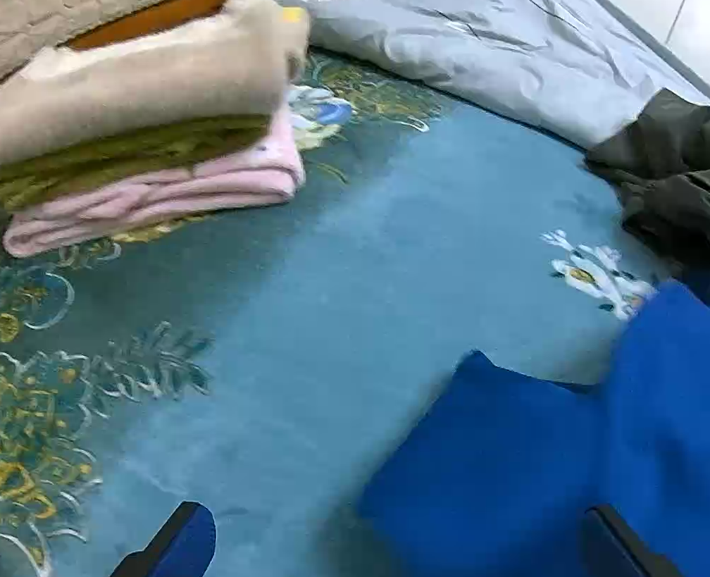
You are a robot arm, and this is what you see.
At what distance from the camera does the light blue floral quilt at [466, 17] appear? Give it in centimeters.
65.2
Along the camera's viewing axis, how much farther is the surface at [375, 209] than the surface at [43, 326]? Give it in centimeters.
10.1
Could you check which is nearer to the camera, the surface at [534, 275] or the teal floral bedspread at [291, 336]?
teal floral bedspread at [291, 336]
